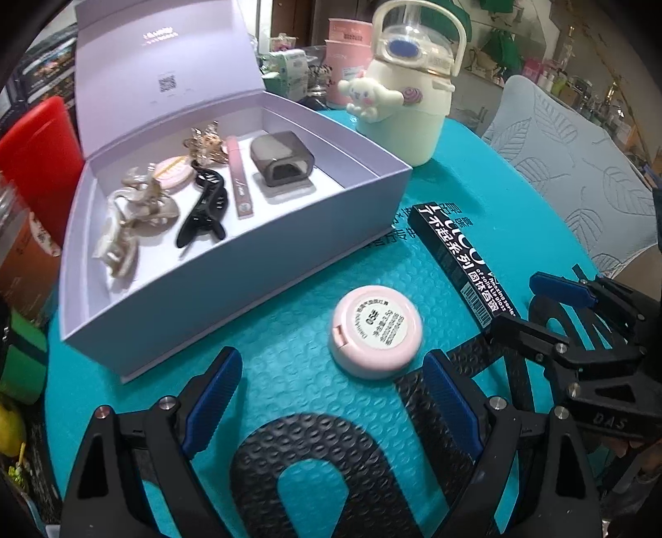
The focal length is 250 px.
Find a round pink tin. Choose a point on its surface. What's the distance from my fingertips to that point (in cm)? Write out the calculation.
Where the fingertips would meet: at (329, 346), depth ≈ 13.1 cm
Round pink tin: at (375, 331), depth ≈ 12.1 cm
Forward = object depth − fingertip depth = 12.1 − 13.1 = -1.0 cm
Right of the fingertips ≈ 2.3 cm
Down from the fingertips ≈ -1.0 cm
Total distance = √(forward² + right² + down²) = √((-1.0)² + 2.3² + (-1.0)²) = 2.7 cm
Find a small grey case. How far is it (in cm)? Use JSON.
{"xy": [281, 164], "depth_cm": 18.3}
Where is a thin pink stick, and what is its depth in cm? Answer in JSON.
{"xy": [240, 182], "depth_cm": 18.9}
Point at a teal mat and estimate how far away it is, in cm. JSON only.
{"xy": [290, 373], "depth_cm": 12.6}
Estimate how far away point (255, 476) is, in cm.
9.2
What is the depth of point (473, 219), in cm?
21.8
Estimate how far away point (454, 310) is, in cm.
15.7
